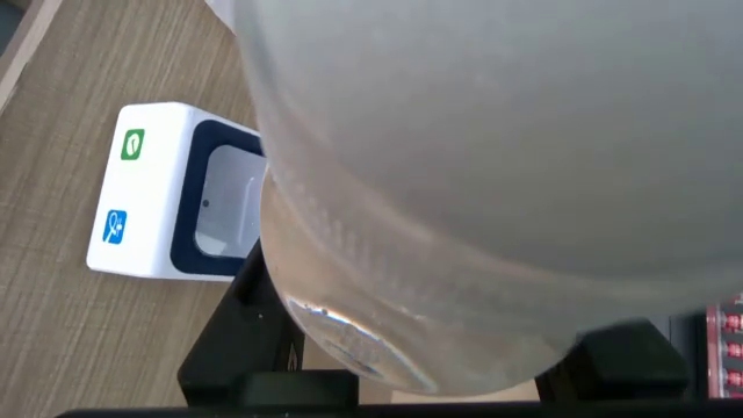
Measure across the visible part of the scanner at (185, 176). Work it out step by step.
Real size ≈ 8.7 cm
Opposite edges: (166, 277), (199, 109)
Size in pixels = √((199 − 166)² + (277 − 109)²) = 171 px
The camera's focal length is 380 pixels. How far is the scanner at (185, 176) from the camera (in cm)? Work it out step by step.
Depth = focal length × real size ÷ size in pixels = 380 × 8.7 ÷ 171 = 19.3 cm
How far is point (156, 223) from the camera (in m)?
0.178
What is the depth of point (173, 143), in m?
0.184
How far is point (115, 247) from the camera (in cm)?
18.8
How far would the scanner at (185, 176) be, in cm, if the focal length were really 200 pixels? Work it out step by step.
Depth = focal length × real size ÷ size in pixels = 200 × 8.7 ÷ 171 = 10.2 cm
